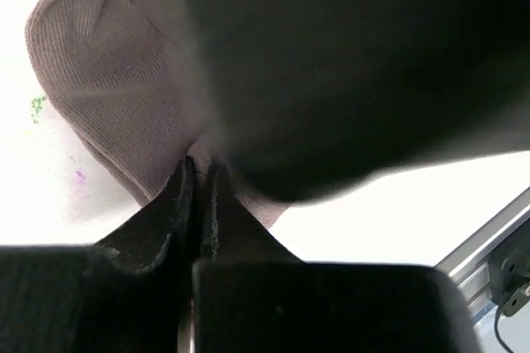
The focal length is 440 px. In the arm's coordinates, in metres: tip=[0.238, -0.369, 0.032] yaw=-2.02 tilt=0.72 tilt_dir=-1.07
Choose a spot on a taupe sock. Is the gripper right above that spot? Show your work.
Taupe sock: pixel (107, 59)
Going straight down, the gripper lands at: (183, 151)
Gap right in the image ≈ -0.029 m
Gap up in the image ≈ 0.039 m
Image right, in the arm's axes = (cos(yaw), sin(yaw)) = (cos(-2.02), sin(-2.02)) = (-0.434, -0.901)
Image up, in the arm's axes = (-sin(yaw), cos(yaw)) = (0.901, -0.434)
Move = gap right × image right + gap up × image up = -0.029 × (-0.434, -0.901) + 0.039 × (0.901, -0.434) = (0.048, 0.009) m
Goal = tip + move = (0.238, -0.369) + (0.048, 0.009) = (0.286, -0.360) m
Distance to move = √(0.048² + 0.009²) = 0.049 m
Lined up (within 0.02 m)? 0.049 ≥ 0.02, so no
